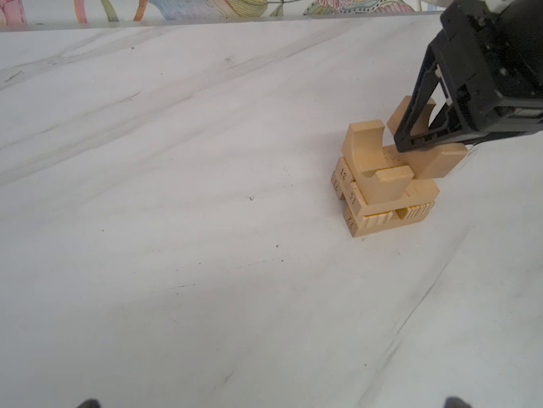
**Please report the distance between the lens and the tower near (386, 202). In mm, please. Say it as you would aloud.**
Two hundred eighty-one millimetres

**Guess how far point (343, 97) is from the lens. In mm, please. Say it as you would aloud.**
Four hundred twenty-one millimetres

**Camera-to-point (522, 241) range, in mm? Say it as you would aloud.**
Three hundred twenty-seven millimetres

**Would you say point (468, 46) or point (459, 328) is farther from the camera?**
Point (459, 328)

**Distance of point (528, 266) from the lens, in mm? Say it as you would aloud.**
Three hundred eleven millimetres

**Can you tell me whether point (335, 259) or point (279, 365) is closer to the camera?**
Point (279, 365)

